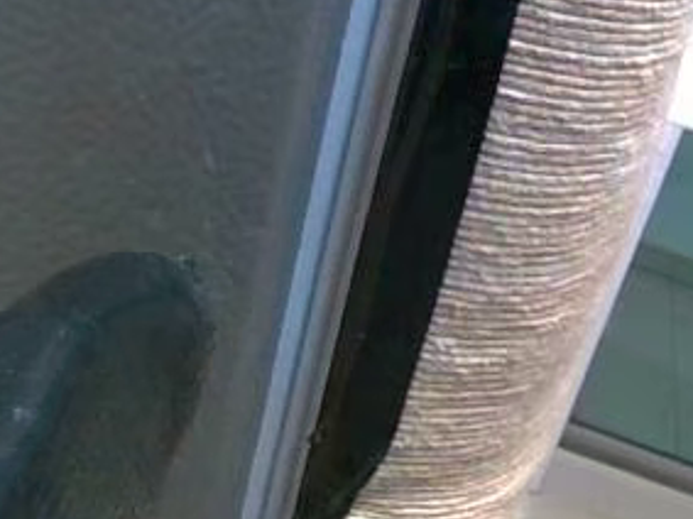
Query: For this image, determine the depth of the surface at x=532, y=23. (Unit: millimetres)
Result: 106mm.
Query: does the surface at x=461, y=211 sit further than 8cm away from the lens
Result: Yes.
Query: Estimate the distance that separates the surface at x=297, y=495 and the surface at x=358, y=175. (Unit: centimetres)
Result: 5.2cm.
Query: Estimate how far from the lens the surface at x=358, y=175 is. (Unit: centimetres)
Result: 11.8cm.
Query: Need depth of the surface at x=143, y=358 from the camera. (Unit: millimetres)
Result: 86mm.
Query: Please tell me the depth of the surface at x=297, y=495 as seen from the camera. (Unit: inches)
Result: 5.7in.
